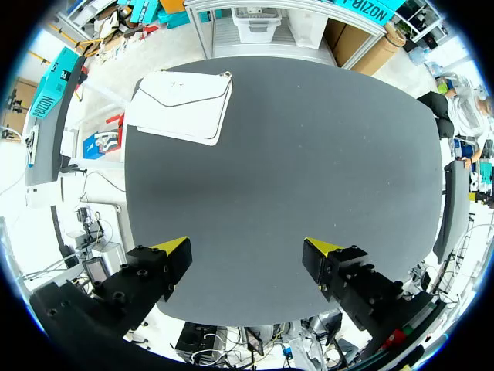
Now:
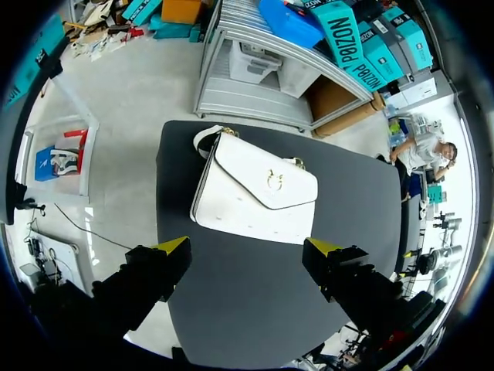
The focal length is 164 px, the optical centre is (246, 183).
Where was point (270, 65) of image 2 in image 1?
[270, 21]
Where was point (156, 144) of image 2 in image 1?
hidden
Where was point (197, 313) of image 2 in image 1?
[141, 212]
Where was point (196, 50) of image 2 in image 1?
[208, 27]
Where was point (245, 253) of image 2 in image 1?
[173, 156]
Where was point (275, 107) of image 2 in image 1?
hidden
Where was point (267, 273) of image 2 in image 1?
[194, 179]
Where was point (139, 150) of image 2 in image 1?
hidden
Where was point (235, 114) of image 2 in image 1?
hidden
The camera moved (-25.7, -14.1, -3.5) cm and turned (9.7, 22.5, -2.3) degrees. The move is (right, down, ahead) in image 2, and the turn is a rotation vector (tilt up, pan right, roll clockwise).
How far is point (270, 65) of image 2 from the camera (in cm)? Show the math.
Same point in image 1: (270, 21)
Lens distortion: too large to triangulate
Estimated depth ≈ 85.0 cm
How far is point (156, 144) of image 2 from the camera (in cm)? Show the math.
Same point in image 1: hidden, so can't triangulate
Estimated depth ≈ 93.0 cm
